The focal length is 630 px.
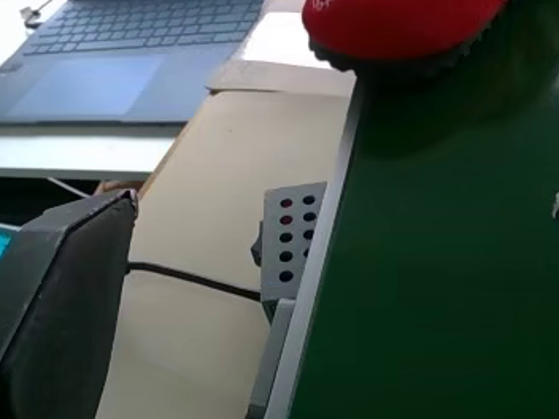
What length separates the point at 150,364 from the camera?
0.278 meters

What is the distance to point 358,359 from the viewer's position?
170 millimetres

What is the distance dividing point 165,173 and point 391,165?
0.184 metres

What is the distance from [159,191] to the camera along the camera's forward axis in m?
0.361

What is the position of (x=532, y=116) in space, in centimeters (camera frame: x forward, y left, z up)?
(21.8, -8.9, 3.3)

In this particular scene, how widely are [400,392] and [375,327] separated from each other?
0.021m

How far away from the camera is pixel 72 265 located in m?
0.079

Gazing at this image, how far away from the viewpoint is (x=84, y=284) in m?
0.083

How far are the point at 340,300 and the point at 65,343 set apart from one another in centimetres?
11.9

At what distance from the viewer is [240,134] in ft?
1.252

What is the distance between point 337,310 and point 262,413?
0.036 meters

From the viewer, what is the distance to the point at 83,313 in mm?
81

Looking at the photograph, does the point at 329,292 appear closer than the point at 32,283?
No

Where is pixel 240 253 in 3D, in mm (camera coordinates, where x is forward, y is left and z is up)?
(310, 18, -21)

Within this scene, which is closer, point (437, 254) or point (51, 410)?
point (51, 410)

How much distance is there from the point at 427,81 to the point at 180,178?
0.169 m

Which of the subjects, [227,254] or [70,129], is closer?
[227,254]

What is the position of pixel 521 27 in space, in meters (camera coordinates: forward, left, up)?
(0.256, -0.101, 0.076)

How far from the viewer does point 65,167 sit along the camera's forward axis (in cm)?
57.2

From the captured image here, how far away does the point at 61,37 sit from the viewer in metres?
0.756

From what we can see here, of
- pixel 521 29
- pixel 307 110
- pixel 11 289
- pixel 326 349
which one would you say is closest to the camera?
pixel 11 289

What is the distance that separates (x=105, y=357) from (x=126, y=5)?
760 mm

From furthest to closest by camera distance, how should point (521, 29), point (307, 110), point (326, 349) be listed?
point (307, 110) > point (521, 29) > point (326, 349)
